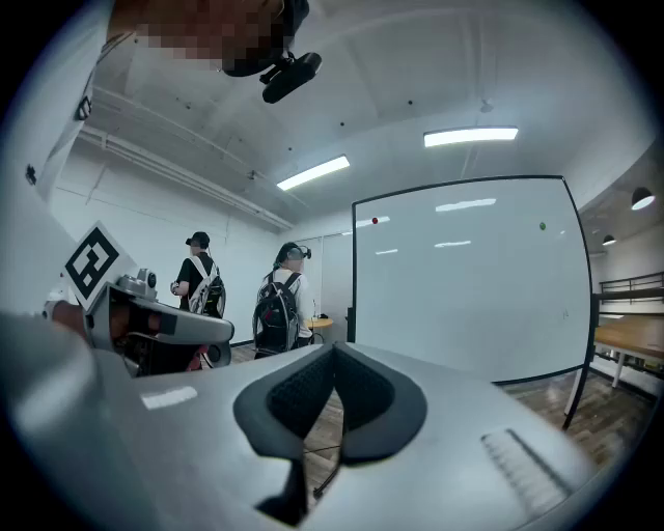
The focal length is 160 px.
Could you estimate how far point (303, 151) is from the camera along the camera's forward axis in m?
2.442

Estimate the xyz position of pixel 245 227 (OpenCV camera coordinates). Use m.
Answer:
(-1.809, -0.785, 2.960)

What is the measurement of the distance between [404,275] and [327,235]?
2.542m

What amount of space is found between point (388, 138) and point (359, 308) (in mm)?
2664

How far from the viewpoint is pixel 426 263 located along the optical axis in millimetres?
599

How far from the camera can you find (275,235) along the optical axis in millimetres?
3625

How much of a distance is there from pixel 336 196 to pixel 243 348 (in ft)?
11.698

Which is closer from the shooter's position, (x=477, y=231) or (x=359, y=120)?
(x=477, y=231)

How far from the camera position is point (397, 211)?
696mm

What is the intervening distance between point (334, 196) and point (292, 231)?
126.3 centimetres

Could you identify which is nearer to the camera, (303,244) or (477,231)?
(477,231)

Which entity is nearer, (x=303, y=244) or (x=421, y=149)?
(x=421, y=149)

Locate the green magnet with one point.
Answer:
[542,225]

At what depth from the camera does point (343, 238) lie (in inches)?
114.11

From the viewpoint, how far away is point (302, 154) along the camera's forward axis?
2.492m

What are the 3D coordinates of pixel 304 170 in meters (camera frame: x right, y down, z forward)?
(-0.388, -1.303, 1.944)

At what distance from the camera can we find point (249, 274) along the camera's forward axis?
9.724ft

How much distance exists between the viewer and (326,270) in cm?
296.0
